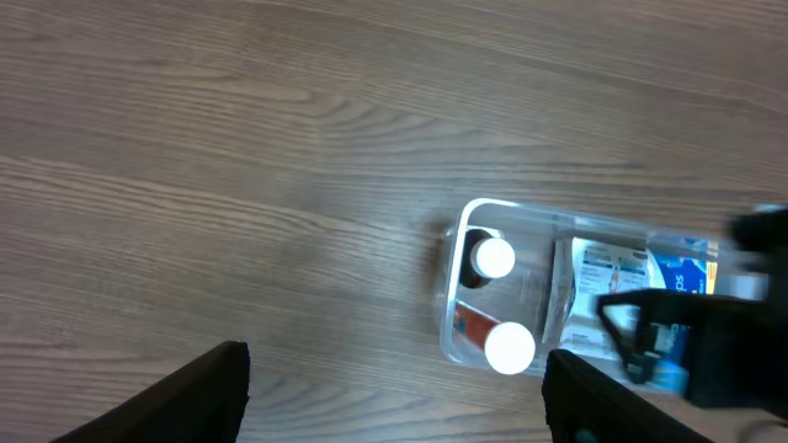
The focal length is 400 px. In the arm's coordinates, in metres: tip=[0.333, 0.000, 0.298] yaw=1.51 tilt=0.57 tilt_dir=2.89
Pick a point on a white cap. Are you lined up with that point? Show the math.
White cap: at (510, 346)
Where the gripper would land: (357, 288)
Offset right in the image ≈ 0.098 m
Offset up in the image ≈ -0.030 m
Image right, in the arm's axes = (cos(yaw), sin(yaw)) = (cos(1.51), sin(1.51)) = (0.061, 0.998)
Image up, in the arm's axes = (-sin(yaw), cos(yaw)) = (-0.998, 0.061)
Move = offset right · image right + offset up · image up = 0.098 · (0.061, 0.998) + (-0.030) · (-0.998, 0.061) = (0.036, 0.096) m
Goal = tip + move = (0.333, 0.000) + (0.036, 0.096) = (0.369, 0.096) m
Length of the move = √(0.036² + 0.096²) = 0.103 m
Lined up (within 0.02 m)? 0.103 ≥ 0.02, so no
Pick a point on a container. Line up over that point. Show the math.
Container: at (510, 299)
Where the gripper would land: (357, 288)
Offset right in the image ≈ 0.157 m
Offset up in the image ≈ -0.010 m
Image right, in the arm's axes = (cos(yaw), sin(yaw)) = (cos(1.51), sin(1.51)) = (0.061, 0.998)
Image up, in the arm's axes = (-sin(yaw), cos(yaw)) = (-0.998, 0.061)
Move = offset right · image right + offset up · image up = 0.157 · (0.061, 0.998) + (-0.010) · (-0.998, 0.061) = (0.020, 0.156) m
Goal = tip + move = (0.333, 0.000) + (0.020, 0.156) = (0.353, 0.156) m
Length of the move = √(0.020² + 0.156²) = 0.157 m
Lined up to begin with (within 0.02 m)? 0.157 ≥ 0.02, so no
